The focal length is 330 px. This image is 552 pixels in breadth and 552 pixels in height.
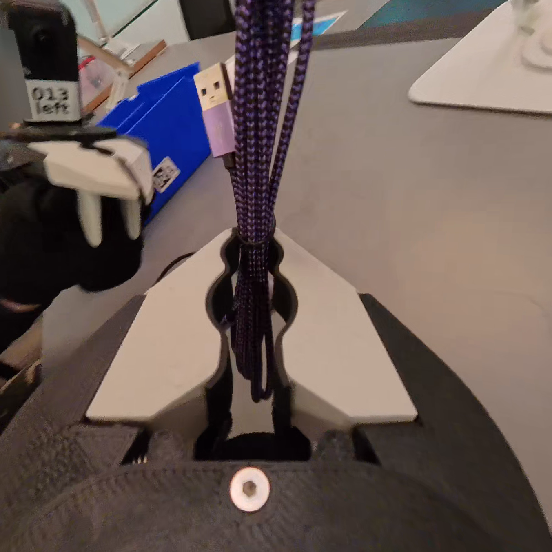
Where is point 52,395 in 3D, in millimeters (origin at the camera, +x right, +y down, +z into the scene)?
(-47, 24, 66)

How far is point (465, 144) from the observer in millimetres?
260

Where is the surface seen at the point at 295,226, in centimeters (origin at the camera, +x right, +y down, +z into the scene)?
(1.6, -4.6, 29.8)

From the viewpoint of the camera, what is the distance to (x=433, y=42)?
0.371 meters

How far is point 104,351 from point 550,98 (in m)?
0.323

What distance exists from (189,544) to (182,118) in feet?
1.556

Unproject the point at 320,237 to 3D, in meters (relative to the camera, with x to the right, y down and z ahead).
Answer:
(0.036, -0.033, 0.275)

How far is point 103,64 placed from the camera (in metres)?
1.671

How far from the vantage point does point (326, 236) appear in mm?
273

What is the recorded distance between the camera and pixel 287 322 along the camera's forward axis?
0.339 ft

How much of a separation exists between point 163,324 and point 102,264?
19.9cm

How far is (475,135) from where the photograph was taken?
26.1cm

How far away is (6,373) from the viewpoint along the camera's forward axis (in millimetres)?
696

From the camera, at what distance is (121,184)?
0.159 metres

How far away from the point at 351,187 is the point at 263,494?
27.5 cm

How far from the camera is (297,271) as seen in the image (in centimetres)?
10.6
